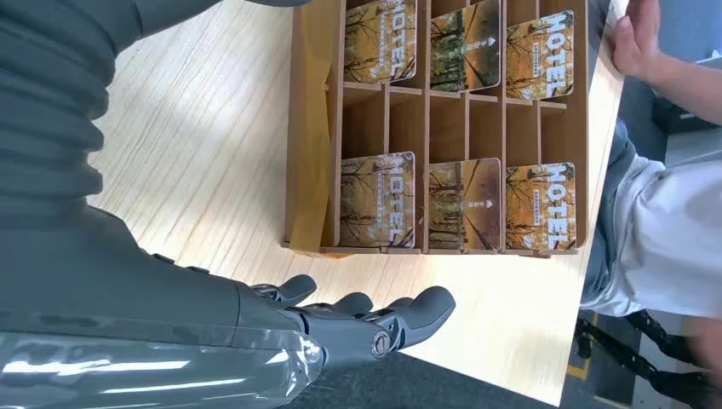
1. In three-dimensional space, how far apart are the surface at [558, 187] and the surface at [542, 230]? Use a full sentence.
The vector from the surface at [558, 187] to the surface at [542, 230] has a length of 2.5 cm.
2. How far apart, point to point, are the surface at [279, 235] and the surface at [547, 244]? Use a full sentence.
The Euclidean distance from the surface at [279, 235] to the surface at [547, 244] measures 16.5 cm.
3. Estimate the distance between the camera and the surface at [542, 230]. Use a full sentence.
Measured from the camera, the surface at [542, 230] is 20.7 cm away.
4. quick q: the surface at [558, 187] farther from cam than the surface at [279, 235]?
No
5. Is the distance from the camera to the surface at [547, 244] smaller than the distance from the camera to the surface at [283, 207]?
Yes
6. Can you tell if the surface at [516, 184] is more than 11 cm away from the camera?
Yes
